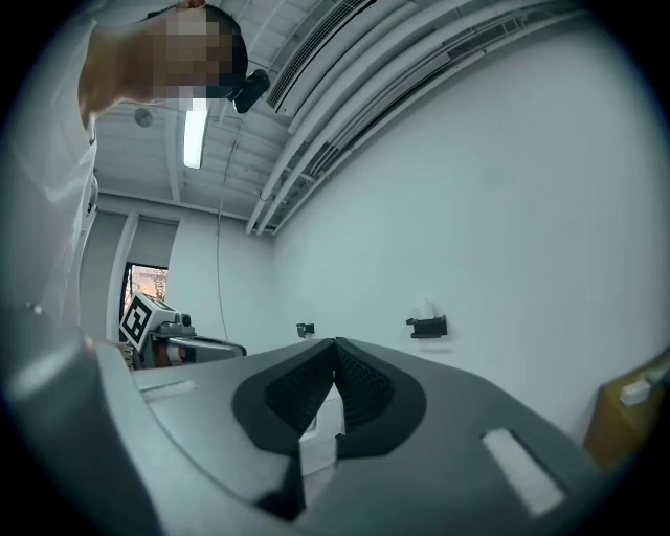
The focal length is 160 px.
> At which pixel can you see any holder, and how far away, in feet?
column 428, row 328, 2.2 ft
> What's the 3D distance the surface at column 233, row 255 to the surface at column 284, row 139 in feet?
~6.0 ft
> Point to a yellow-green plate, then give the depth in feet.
There isn't a yellow-green plate in this view.
